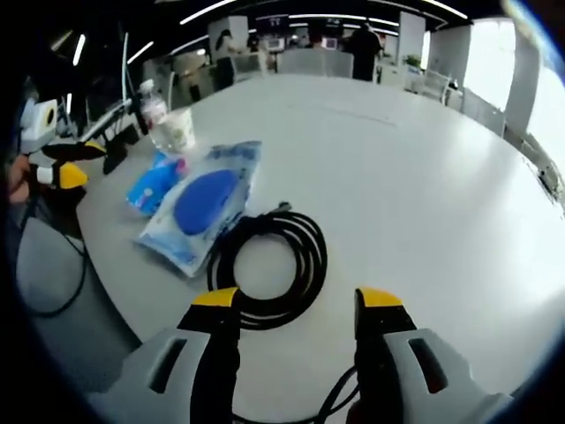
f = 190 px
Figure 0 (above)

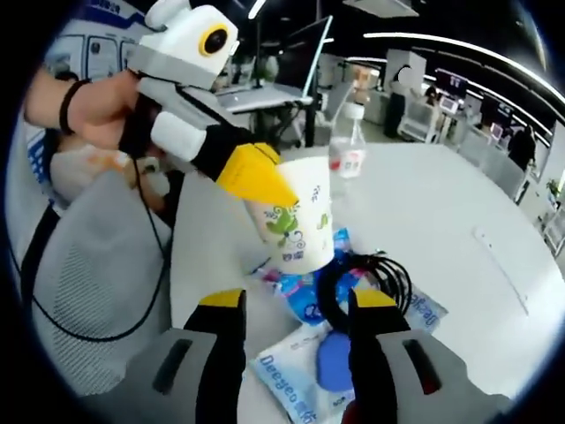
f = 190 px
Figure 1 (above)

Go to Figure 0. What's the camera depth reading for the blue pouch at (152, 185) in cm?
Around 25.1 cm.
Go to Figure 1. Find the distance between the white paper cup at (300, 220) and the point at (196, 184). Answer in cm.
34.9 cm
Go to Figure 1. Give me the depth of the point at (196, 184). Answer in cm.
Around 38.4 cm.
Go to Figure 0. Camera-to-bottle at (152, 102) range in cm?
It's roughly 26.8 cm from the lens.
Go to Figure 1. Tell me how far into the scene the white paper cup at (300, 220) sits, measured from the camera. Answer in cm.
About 12.2 cm.
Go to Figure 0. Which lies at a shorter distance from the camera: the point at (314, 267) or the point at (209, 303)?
Closer: the point at (209, 303)
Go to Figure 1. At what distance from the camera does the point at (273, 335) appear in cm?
Roughly 16.7 cm from the viewpoint.
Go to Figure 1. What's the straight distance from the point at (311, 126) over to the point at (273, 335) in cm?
Looks like 60.8 cm.
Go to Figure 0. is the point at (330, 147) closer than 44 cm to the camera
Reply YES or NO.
YES
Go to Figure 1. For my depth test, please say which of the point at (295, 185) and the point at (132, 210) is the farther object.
I think the point at (132, 210).
